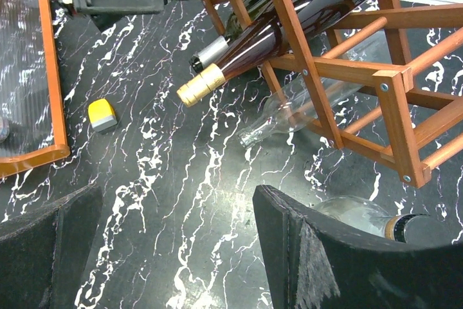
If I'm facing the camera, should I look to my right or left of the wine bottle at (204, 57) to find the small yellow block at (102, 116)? right
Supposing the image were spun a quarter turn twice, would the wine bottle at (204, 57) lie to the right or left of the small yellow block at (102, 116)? left
